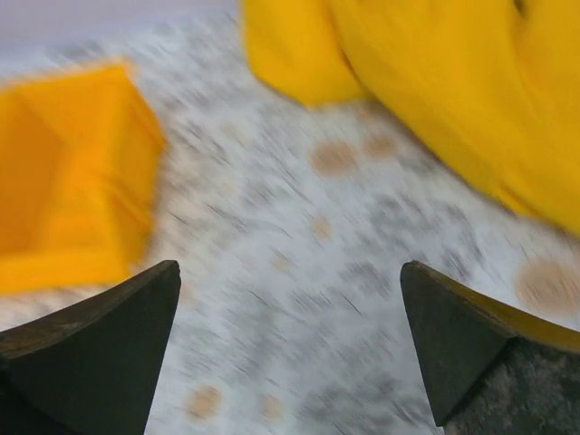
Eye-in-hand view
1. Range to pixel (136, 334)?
About 109 mm.
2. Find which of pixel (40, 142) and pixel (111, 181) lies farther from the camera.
Pixel (40, 142).
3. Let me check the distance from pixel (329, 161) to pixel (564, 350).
About 274 mm.
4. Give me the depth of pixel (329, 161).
About 330 mm.
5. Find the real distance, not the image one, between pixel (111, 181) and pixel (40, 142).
About 148 mm.
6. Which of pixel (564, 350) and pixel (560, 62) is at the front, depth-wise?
Pixel (564, 350).
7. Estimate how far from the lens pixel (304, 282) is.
About 280 mm.
